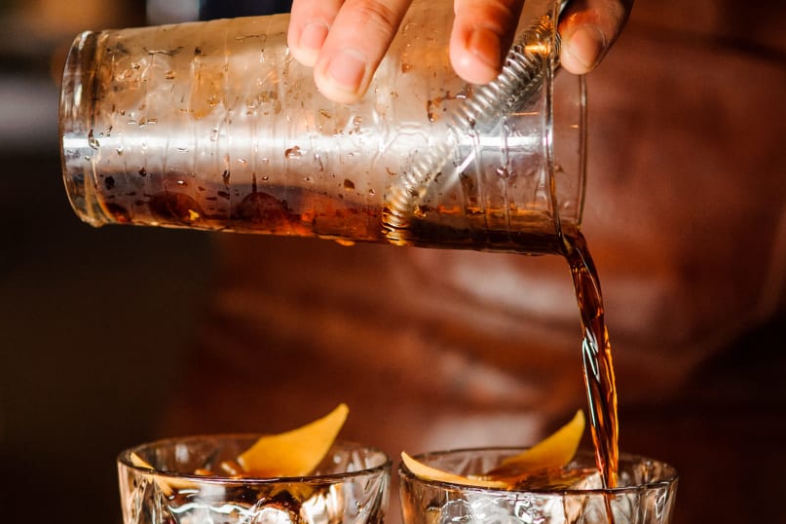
The orange peel garnish located at column 514, row 464 is how far from the camera? Answer: 79.7 cm
Report the depth value at point column 259, row 521. Answer: 73.7 cm
Give me the range from the camera to point column 217, row 75. Answer: 79.6 cm
depth from camera for point column 311, row 123 Answer: 78.0 cm
distance camera point column 148, row 91 Answer: 80.2 cm
